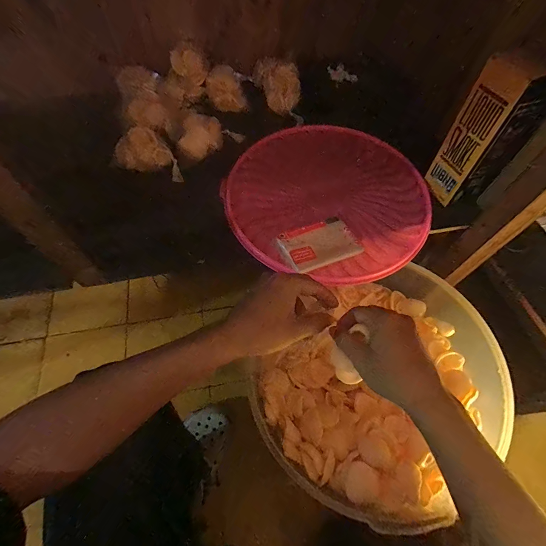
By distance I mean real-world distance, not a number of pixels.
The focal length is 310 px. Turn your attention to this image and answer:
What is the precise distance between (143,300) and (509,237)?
82.4 cm

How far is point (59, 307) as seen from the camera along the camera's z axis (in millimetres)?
798

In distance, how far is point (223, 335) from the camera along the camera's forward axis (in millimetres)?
293

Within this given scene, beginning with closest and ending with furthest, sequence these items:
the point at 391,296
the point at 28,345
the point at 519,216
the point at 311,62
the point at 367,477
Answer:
the point at 367,477 < the point at 519,216 < the point at 391,296 < the point at 311,62 < the point at 28,345

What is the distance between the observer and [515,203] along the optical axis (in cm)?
41.8

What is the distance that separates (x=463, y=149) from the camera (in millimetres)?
449

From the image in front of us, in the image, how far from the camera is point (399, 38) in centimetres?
60.2

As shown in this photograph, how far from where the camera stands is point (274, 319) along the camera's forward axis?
0.30 m

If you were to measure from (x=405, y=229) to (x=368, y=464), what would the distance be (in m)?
0.34

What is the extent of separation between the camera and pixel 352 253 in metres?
0.46

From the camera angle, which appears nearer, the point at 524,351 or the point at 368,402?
the point at 368,402

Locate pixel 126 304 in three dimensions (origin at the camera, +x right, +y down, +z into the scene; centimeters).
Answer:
(-39.9, 8.6, 83.6)

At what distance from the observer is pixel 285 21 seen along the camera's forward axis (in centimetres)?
61.5

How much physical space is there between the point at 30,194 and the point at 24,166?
0.06 meters

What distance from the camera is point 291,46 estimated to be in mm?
647

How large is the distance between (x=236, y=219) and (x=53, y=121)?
0.49m

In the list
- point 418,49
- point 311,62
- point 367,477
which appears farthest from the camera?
point 311,62

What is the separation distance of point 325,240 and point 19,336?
80.8cm

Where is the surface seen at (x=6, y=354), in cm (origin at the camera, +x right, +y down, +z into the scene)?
(-65.8, 20.0, 75.8)

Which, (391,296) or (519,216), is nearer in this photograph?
(519,216)

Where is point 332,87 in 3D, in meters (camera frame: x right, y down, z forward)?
(0.134, -0.416, 0.689)

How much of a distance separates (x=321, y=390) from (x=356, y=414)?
57 mm

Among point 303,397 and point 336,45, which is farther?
point 336,45
